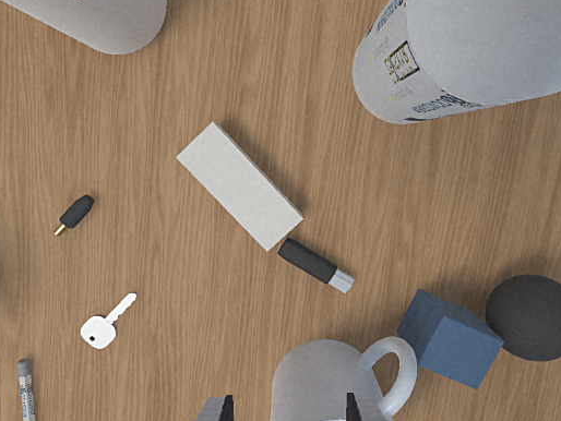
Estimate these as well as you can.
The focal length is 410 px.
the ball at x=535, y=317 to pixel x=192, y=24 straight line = 0.28 meters
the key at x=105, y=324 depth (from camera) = 0.30 meters
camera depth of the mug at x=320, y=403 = 0.23 meters
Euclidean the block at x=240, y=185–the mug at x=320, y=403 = 0.14 meters
